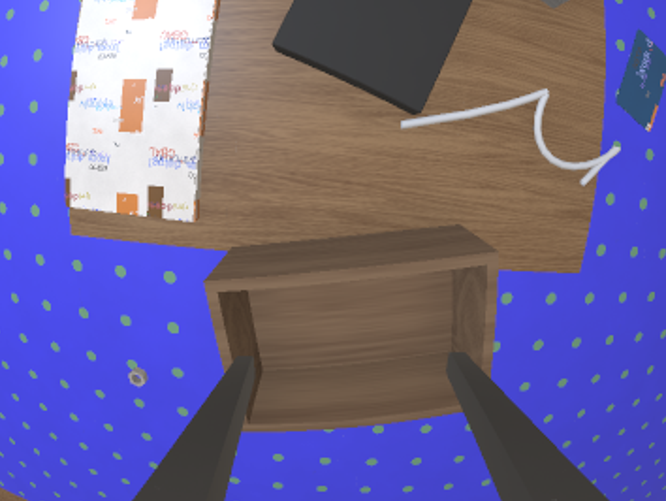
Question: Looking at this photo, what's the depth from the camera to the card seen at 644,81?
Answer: 263 millimetres

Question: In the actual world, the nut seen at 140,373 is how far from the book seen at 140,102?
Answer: 240 millimetres

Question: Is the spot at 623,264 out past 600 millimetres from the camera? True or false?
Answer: false

